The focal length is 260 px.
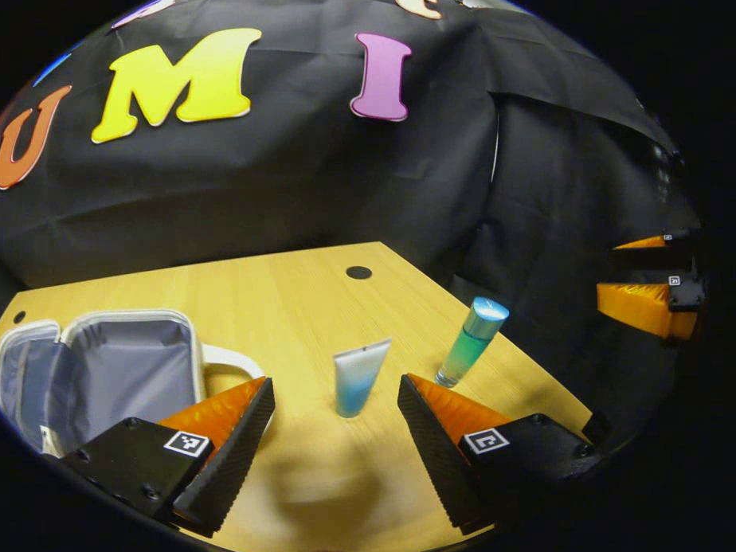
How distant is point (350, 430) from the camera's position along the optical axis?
209 mm

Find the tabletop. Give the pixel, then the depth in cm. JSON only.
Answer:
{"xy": [309, 296], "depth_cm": 40.8}

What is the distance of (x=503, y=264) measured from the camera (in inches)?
26.83

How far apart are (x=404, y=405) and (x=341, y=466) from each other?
12.9 cm

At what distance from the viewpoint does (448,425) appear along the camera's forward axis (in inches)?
3.30

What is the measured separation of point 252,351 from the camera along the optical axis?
0.284 meters

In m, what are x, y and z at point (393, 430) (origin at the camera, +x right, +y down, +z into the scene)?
(0.031, 0.180, 0.214)

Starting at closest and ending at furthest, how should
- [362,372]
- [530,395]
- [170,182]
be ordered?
[362,372]
[530,395]
[170,182]

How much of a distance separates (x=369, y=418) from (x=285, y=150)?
0.507 m

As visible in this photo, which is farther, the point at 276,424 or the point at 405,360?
the point at 405,360

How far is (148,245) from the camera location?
370 millimetres

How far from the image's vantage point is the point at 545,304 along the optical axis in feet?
2.056

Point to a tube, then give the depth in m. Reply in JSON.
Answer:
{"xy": [359, 377], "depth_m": 0.180}

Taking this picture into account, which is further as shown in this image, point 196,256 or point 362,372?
point 196,256

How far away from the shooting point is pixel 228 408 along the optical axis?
0.089 m

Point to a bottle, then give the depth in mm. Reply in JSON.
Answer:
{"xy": [471, 342], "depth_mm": 223}

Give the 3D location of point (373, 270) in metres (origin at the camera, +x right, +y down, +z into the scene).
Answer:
(0.011, -0.013, 0.513)

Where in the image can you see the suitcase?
(102,375)

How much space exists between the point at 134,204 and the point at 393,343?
547mm

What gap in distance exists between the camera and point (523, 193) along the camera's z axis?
583 mm

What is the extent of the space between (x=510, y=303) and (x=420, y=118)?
64.4 centimetres
